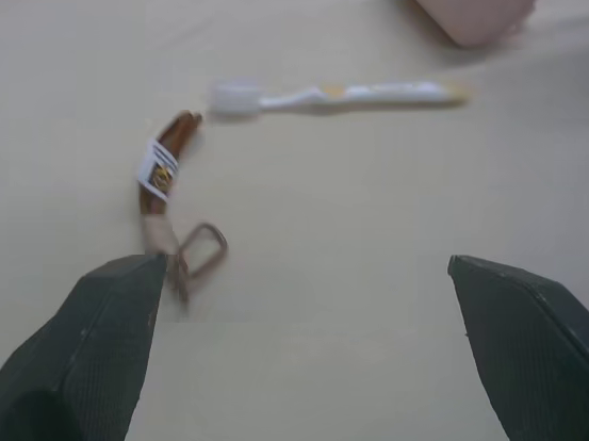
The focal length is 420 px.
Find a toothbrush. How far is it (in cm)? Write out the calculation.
Location: (232, 98)
Endpoints: (210, 98), (467, 98)
Size in pixels = 467 - 210 = 257 px
Actual size ≈ 18.8 cm
Distance = focal length × actual size / size in pixels = 420 × 18.8 / 257 = 30.7 cm
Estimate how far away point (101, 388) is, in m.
0.07
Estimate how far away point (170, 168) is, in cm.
25.8
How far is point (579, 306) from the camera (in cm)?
6.9
